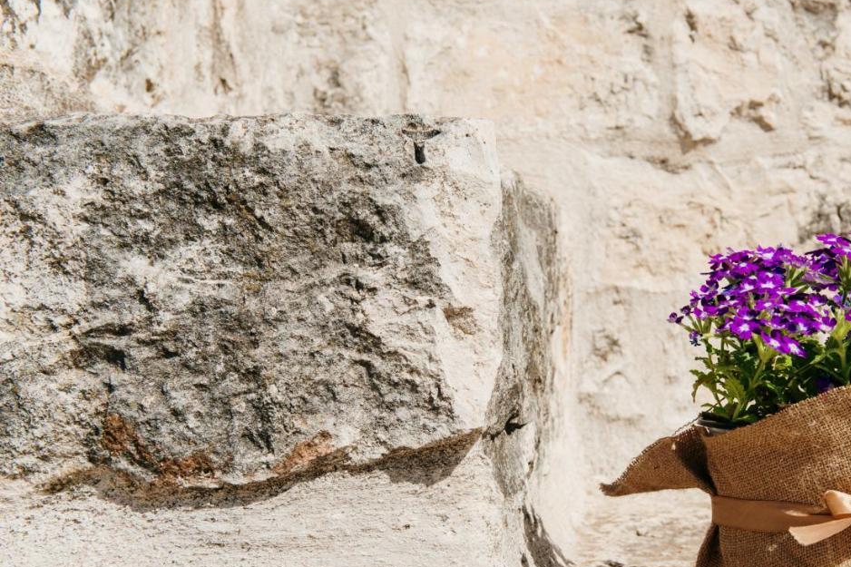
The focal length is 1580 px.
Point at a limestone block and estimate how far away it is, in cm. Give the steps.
Pixel: (537, 63)
Edge pixels: (405, 54), (658, 75)
Size in pixels = √((658 - 405)² + (75 - 54)²) = 254 px
Real size ≈ 18.2 cm
Distance = focal length × real size / size in pixels = 1580 × 18.2 / 254 = 113.2 cm
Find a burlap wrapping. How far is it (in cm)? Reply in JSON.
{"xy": [801, 470], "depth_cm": 76.9}
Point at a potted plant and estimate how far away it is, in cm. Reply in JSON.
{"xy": [830, 435], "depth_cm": 76.0}
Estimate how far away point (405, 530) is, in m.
0.773
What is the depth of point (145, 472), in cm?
75.7
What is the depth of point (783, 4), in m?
1.144
